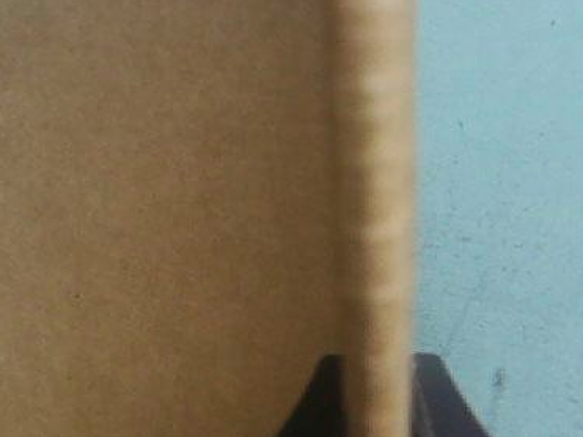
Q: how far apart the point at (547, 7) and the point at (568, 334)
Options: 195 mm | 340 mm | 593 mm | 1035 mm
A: 195 mm
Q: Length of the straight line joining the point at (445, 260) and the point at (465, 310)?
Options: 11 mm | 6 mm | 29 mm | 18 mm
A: 29 mm
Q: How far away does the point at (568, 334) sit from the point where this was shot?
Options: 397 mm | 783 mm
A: 397 mm
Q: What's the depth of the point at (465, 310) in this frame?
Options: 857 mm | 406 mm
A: 406 mm
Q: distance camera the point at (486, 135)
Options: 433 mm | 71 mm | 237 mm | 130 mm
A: 433 mm
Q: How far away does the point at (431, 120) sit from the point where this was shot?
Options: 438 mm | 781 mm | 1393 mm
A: 438 mm
